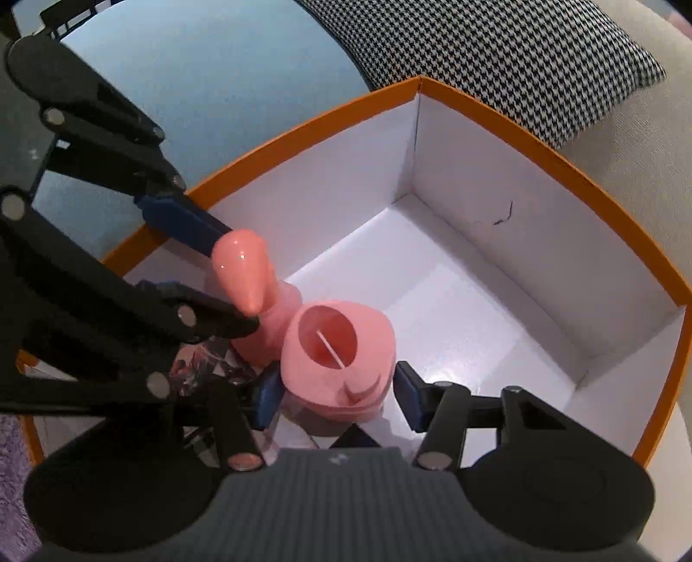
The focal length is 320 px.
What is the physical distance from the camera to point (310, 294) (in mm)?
195

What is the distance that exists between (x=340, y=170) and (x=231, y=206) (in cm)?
6.6

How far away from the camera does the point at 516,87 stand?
0.598 ft

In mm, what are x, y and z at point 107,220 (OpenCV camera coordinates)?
(-159, -50, 167)

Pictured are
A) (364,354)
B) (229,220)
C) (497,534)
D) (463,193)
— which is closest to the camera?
(497,534)

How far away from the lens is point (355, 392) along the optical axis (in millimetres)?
114

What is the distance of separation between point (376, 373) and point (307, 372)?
0.026 metres

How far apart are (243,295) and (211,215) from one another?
0.168 feet

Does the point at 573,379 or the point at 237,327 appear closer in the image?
the point at 237,327

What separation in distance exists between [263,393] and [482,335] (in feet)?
0.435

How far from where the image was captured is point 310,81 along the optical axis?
0.212 metres

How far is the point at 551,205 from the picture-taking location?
147mm

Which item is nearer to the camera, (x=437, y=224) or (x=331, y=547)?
(x=331, y=547)

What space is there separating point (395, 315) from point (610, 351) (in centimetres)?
14.0

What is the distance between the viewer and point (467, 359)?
173 mm

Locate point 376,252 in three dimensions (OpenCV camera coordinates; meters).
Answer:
(0.018, -0.029, 0.207)

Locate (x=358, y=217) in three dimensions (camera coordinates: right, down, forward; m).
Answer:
(0.007, -0.053, 0.210)

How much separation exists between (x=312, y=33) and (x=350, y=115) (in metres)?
0.152

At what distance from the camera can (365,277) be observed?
0.652ft

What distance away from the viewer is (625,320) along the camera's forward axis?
131 millimetres

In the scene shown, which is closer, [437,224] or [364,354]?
[364,354]

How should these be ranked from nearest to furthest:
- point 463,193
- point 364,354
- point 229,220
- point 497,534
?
point 497,534
point 364,354
point 229,220
point 463,193

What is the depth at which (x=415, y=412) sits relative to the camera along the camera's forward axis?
0.101m
